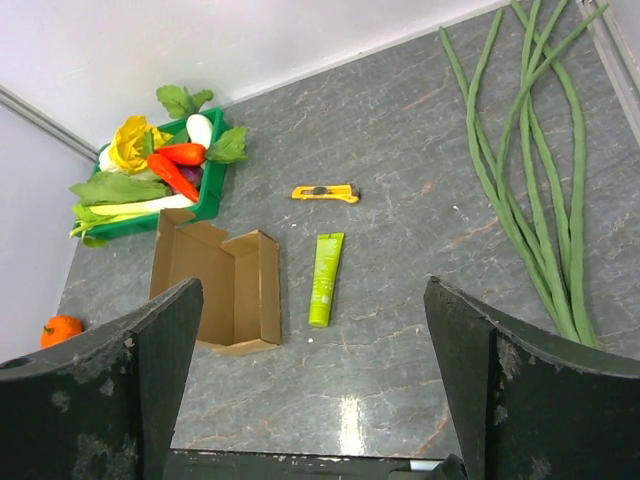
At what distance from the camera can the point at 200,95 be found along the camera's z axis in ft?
2.802

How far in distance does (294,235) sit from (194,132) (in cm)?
32.1

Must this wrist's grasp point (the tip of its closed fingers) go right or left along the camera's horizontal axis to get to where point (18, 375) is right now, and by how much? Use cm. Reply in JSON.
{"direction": "left", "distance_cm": 4.9}

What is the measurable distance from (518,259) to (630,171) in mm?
177

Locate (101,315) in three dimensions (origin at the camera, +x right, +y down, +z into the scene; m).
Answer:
(-0.448, 0.155, 0.801)

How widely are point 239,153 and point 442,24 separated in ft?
1.469

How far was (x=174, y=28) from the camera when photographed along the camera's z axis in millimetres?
763

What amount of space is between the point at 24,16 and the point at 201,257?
23.92 inches

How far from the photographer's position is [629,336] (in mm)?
422

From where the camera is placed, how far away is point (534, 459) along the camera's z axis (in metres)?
0.078

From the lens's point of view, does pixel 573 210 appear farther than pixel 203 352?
No

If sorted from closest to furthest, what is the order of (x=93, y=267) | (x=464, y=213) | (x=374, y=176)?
1. (x=464, y=213)
2. (x=374, y=176)
3. (x=93, y=267)

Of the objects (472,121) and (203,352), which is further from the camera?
(203,352)

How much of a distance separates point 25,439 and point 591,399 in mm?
88

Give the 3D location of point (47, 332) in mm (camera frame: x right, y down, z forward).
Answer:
(-538, 183, 769)

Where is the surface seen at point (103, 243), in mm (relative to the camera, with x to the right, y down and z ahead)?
(-486, 7, 880)

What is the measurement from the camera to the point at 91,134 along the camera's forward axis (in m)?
1.039

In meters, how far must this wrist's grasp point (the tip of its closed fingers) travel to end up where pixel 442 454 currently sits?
0.409

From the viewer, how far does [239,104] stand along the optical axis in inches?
34.87

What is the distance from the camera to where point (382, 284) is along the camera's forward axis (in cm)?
56.8

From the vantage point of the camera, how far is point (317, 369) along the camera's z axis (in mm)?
558

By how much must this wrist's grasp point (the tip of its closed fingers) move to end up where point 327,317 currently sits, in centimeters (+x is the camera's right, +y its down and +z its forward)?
(1.6, 9.3, 41.5)

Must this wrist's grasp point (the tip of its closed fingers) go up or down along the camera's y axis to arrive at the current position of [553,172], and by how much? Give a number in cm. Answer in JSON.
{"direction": "up", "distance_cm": 10.9}

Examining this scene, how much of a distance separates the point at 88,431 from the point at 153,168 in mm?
740

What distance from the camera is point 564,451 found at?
0.070 metres

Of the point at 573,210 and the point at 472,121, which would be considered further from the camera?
the point at 472,121

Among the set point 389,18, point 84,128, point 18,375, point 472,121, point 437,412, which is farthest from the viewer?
point 84,128
